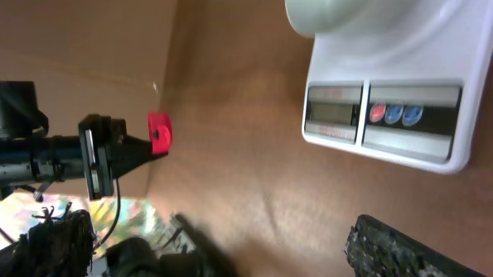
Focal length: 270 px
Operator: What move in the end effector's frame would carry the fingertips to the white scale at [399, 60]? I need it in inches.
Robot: right: 5.5 in, then up: 1.2 in, then forward: 5.8 in
